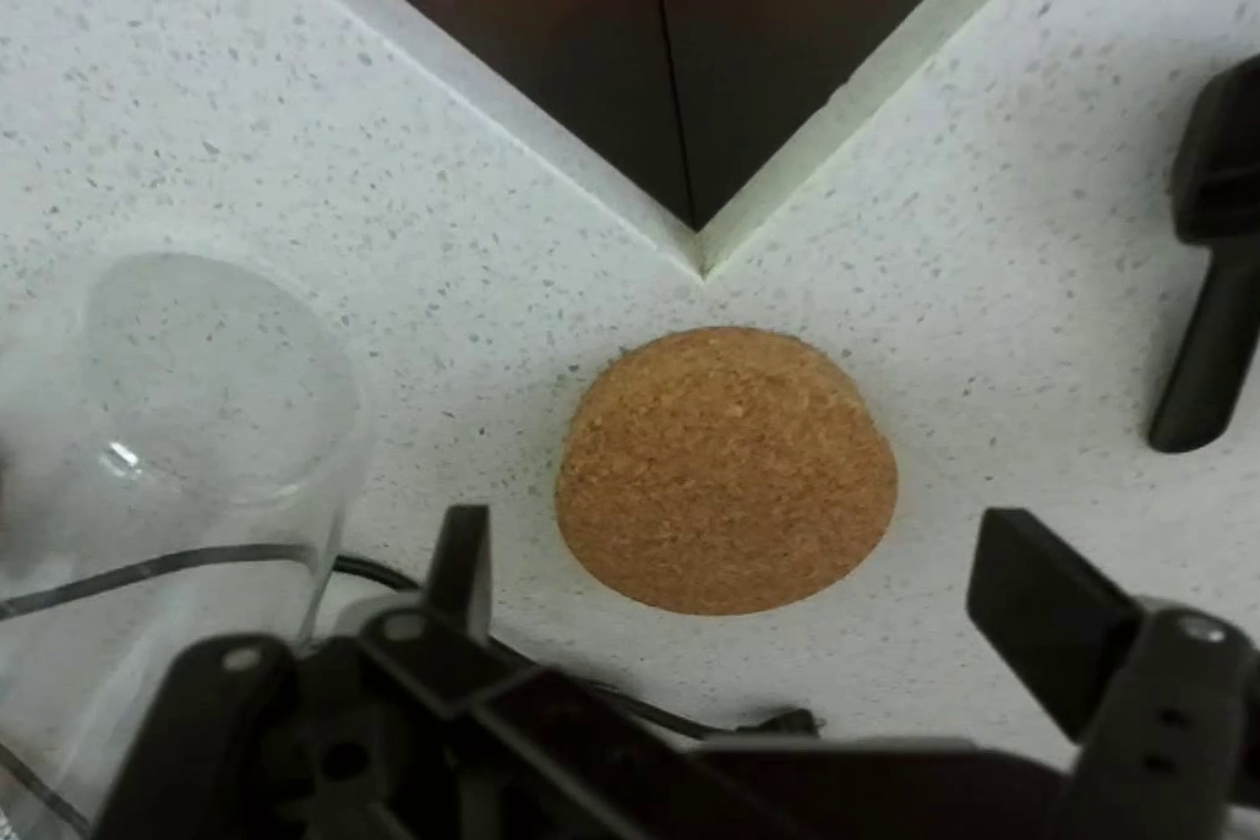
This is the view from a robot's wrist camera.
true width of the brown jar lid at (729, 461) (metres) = 0.108
